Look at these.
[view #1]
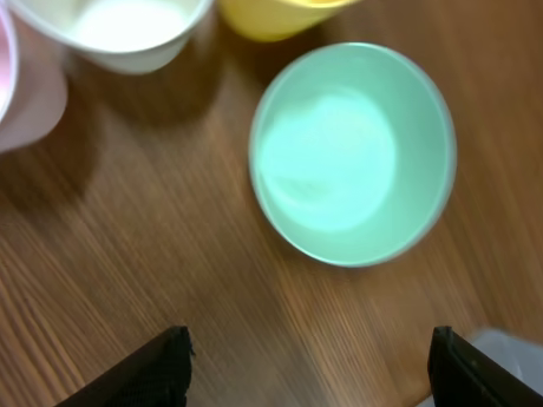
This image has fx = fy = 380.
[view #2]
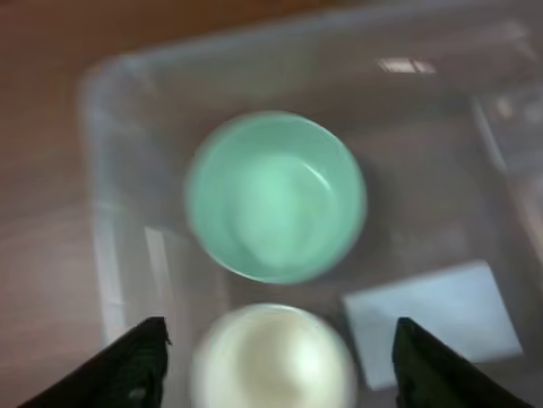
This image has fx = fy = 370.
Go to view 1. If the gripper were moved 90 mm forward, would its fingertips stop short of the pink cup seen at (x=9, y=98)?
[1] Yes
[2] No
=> [2] No
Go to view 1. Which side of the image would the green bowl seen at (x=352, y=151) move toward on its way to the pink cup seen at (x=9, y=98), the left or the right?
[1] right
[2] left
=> [2] left
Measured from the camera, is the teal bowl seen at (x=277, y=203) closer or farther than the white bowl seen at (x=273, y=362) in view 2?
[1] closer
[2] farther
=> [2] farther
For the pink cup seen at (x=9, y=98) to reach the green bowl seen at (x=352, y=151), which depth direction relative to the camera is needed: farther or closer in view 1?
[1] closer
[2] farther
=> [2] farther
